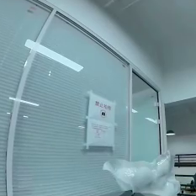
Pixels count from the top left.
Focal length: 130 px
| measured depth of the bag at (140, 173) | 11 centimeters. |
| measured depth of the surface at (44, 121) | 87 centimeters. |
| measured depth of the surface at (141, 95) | 187 centimeters. |
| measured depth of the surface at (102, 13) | 165 centimeters. |
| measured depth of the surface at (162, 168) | 11 centimeters. |
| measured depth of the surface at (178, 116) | 510 centimeters. |
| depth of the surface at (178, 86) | 214 centimeters. |
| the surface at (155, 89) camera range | 221 centimeters. |
